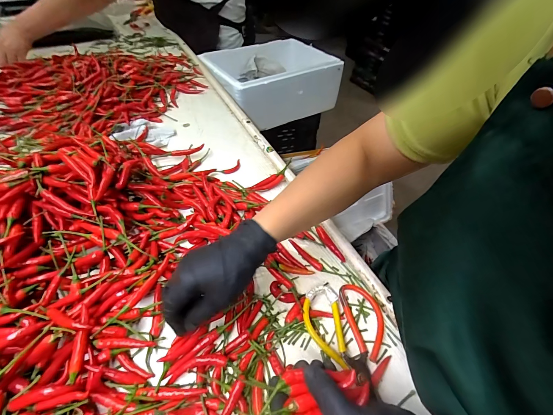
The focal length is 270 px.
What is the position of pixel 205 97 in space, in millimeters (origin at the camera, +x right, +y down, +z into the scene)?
(-202, -315, 786)

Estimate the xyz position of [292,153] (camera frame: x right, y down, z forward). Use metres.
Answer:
(0.071, -0.242, 1.218)

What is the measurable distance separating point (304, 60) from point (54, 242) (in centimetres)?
113.1

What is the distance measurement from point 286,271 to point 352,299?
10.0 cm

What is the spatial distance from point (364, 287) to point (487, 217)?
22.8cm

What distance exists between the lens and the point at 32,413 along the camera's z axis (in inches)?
10.16

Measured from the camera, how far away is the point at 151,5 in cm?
140.0

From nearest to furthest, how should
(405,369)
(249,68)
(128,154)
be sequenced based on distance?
(405,369) → (128,154) → (249,68)

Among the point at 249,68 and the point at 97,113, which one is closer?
the point at 97,113

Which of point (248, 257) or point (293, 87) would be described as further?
point (293, 87)

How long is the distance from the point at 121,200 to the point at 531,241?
47.2cm

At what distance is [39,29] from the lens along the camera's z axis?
866mm

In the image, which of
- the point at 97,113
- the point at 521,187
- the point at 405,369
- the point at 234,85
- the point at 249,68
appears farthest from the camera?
the point at 249,68

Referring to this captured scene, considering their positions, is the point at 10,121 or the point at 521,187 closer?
the point at 521,187

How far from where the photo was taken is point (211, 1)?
1082 millimetres

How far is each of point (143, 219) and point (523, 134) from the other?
0.444 metres

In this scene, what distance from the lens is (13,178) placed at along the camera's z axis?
0.381 metres

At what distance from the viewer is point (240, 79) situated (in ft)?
3.763

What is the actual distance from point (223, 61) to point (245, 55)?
0.097 m

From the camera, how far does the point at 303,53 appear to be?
1.169 meters

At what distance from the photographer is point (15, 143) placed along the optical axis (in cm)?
58.8

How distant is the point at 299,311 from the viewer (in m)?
0.357

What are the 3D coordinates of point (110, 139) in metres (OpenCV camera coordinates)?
(-0.335, -0.136, 0.553)
